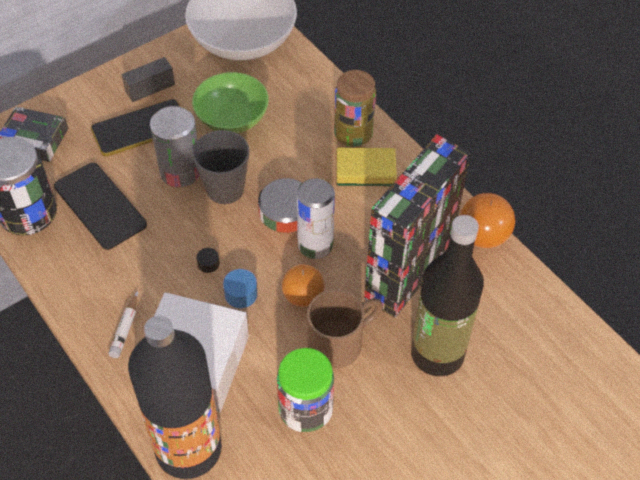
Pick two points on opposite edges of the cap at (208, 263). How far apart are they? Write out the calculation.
True span ~ 3.6 cm
Opposite edges: (206, 248), (210, 272)
Apparent span = sqrt((210 - 206)**2 + (272 - 248)**2) = 24 px
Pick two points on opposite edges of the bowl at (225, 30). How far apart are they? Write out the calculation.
True span ~ 17.5 cm
Opposite edges: (190, 30), (291, 30)
Apparent span = 291 - 190 = 101 px
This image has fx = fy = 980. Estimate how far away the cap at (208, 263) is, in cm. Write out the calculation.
Depth = focal length * true span / apparent span = 980 * 3.6 / 24 = 147.0 cm
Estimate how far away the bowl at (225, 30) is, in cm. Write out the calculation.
Depth = focal length * true span / apparent span = 980 * 17.5 / 101 = 169.8 cm
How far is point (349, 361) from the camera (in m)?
1.359
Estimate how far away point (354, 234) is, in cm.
149.6
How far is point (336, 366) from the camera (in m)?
1.359
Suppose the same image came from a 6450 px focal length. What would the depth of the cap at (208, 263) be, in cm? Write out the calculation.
Depth = focal length * true span / apparent span = 6450 * 3.6 / 24 = 967.5 cm
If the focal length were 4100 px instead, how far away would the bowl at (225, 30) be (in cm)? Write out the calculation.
Depth = focal length * true span / apparent span = 4100 * 17.5 / 101 = 710.4 cm
